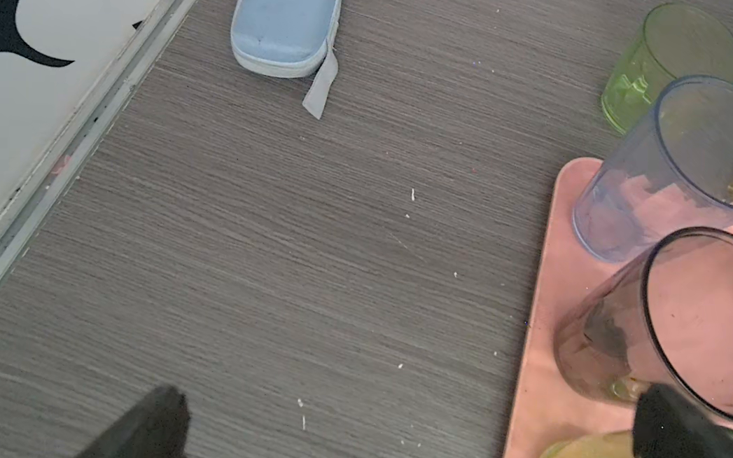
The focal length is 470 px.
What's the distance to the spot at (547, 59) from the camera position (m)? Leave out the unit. 0.431
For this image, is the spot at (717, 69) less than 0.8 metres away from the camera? Yes.
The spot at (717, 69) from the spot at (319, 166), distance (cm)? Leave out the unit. 33.2
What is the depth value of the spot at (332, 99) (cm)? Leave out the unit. 40.3
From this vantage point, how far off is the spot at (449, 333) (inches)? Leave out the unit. 13.8
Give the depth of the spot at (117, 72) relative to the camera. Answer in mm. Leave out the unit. 456
